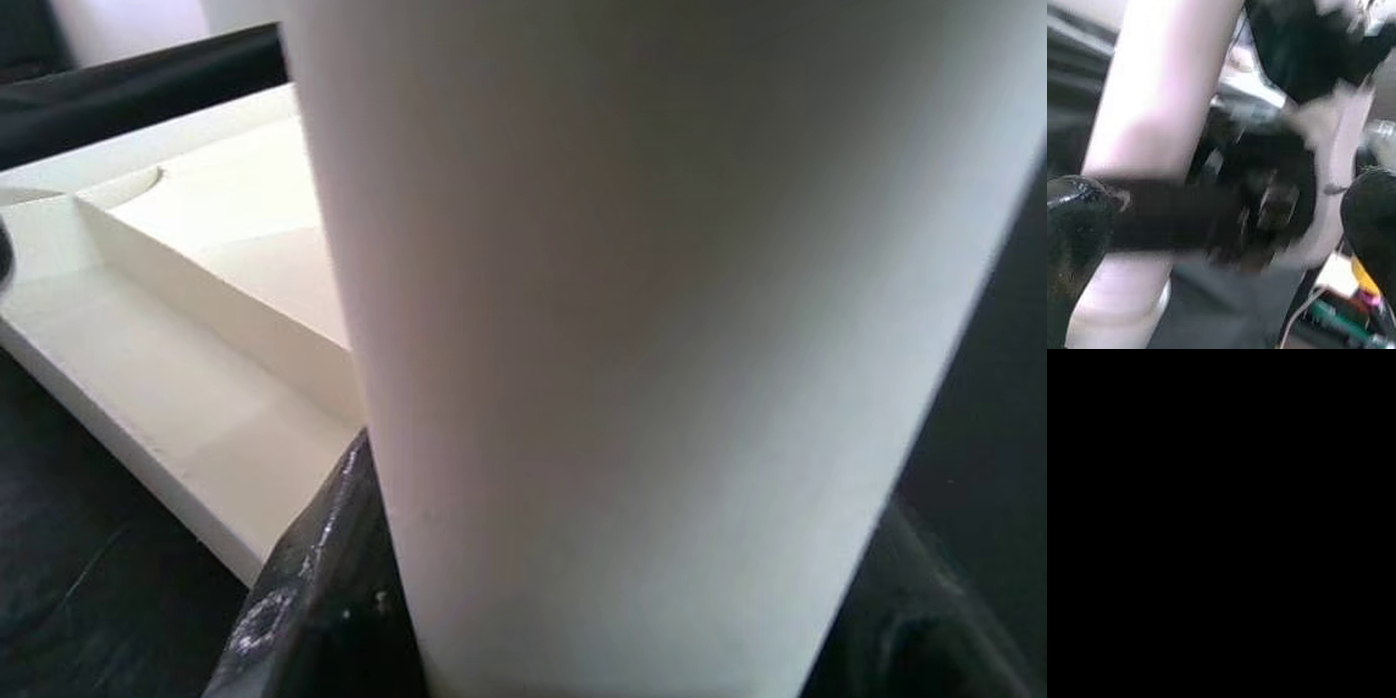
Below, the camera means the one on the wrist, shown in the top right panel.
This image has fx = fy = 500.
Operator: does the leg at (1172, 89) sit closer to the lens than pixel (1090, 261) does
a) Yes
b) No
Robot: b
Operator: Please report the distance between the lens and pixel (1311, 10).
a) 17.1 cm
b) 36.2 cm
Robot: a
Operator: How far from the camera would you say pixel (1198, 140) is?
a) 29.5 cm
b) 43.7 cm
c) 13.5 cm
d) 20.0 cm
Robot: d
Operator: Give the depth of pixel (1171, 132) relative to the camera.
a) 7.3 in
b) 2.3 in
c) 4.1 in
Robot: a
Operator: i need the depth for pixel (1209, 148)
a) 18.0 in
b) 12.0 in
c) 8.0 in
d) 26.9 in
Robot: c
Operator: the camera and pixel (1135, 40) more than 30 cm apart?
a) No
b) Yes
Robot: a
